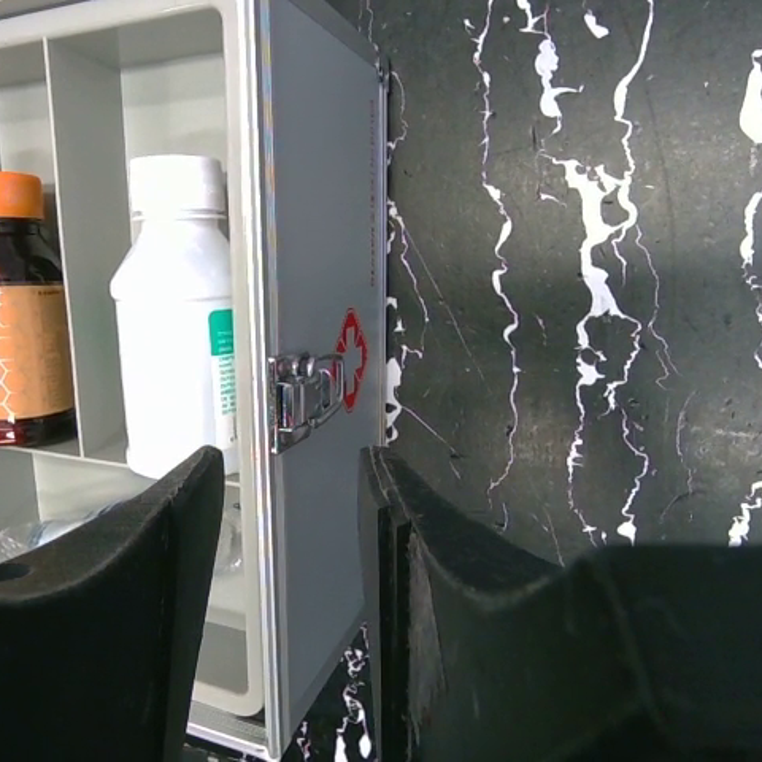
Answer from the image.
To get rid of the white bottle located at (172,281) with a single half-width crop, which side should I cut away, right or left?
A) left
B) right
A) left
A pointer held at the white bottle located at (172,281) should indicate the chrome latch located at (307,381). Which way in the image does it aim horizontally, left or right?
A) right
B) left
A) right
